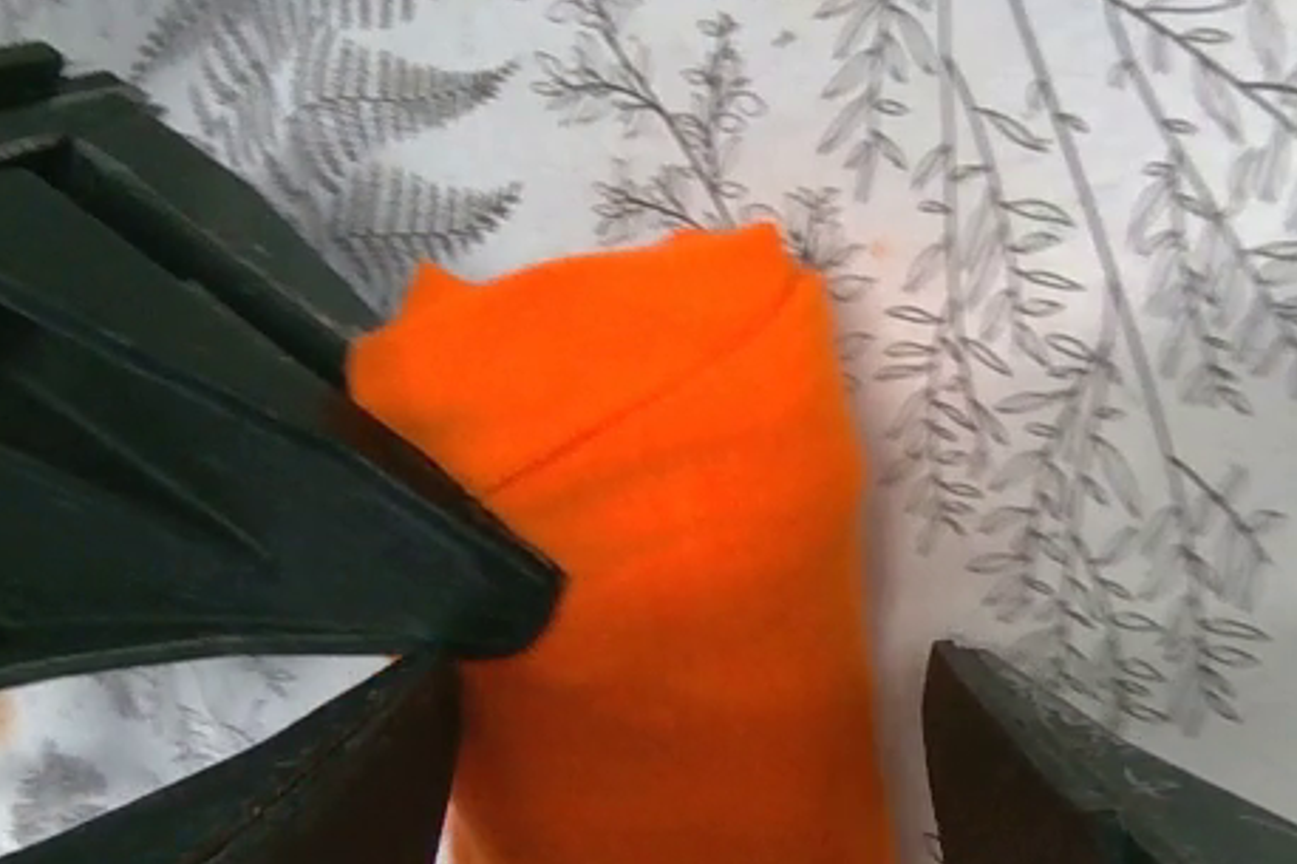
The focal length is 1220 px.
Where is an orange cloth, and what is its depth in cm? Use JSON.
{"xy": [618, 386], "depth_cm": 13.5}
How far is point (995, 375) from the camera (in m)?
0.14
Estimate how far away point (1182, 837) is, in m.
0.09
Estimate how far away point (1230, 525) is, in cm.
13.2
